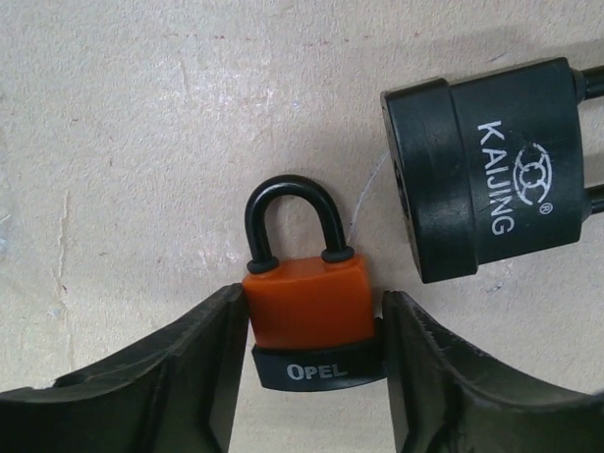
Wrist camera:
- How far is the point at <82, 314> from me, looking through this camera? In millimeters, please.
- 176mm
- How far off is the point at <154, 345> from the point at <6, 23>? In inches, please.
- 4.6in
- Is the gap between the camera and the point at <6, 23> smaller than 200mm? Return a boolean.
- true
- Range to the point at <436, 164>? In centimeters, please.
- 10.6cm
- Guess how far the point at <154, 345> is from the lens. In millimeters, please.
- 94mm
